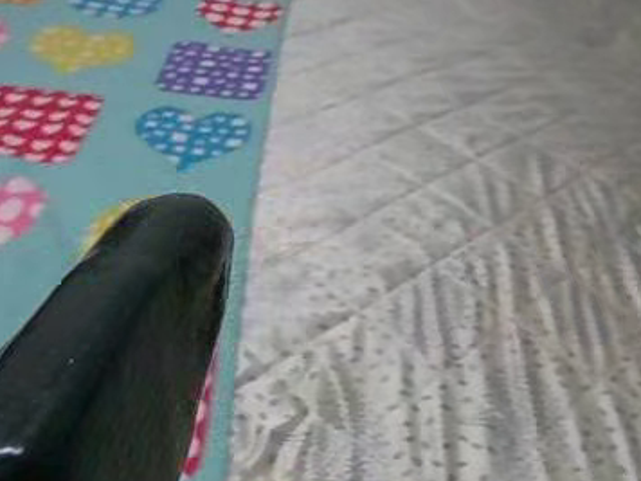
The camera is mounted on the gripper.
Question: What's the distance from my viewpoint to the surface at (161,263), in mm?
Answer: about 83 millimeters

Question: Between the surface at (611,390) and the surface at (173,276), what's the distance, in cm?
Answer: about 60.2 centimeters

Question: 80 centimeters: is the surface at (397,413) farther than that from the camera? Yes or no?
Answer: no

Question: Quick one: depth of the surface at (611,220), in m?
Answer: about 0.800 meters

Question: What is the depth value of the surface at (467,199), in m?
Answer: about 0.806 meters

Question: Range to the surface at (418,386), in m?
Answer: about 0.602 meters

